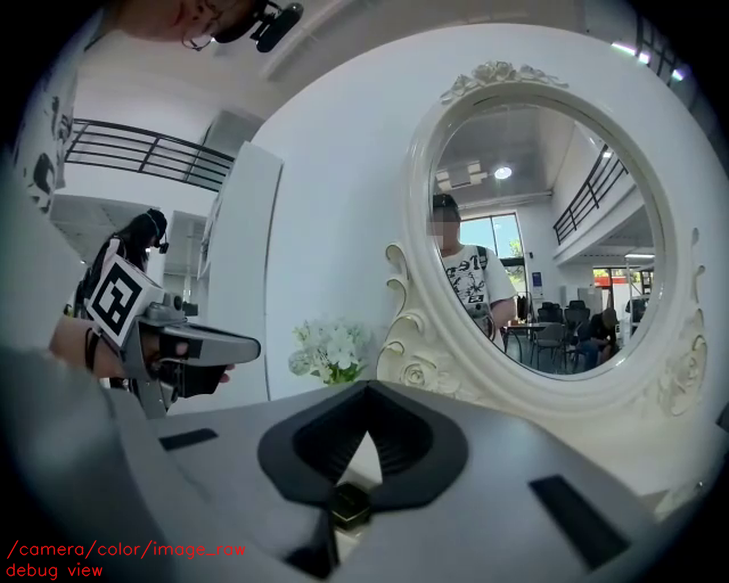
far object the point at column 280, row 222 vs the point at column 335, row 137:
point at column 280, row 222
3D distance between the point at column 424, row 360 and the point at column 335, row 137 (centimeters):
77
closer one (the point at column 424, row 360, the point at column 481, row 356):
point at column 481, row 356
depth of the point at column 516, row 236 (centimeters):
22
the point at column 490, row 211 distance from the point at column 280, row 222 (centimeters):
77
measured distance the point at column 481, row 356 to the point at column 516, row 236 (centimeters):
20
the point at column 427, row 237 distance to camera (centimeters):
26
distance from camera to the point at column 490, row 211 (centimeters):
24
